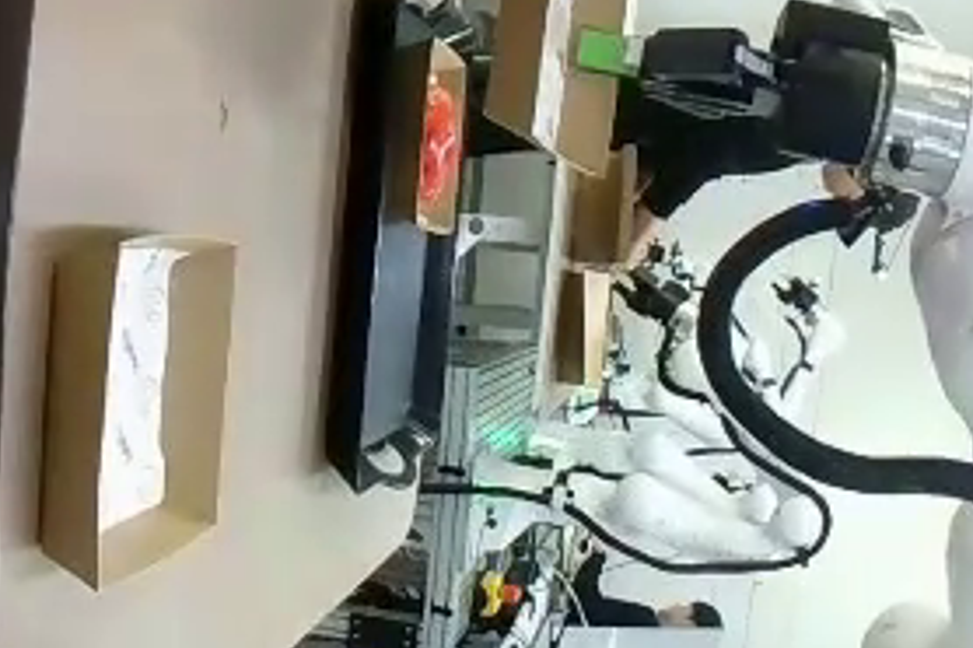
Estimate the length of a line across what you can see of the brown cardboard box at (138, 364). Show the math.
Actual size ≈ 15.7 cm
Edge pixels: (124, 574), (147, 235)
Size in the image = √((147 - 124)² + (574 - 235)²) = 340 px
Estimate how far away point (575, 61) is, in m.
0.68
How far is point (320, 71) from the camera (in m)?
0.83
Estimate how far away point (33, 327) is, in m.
0.51
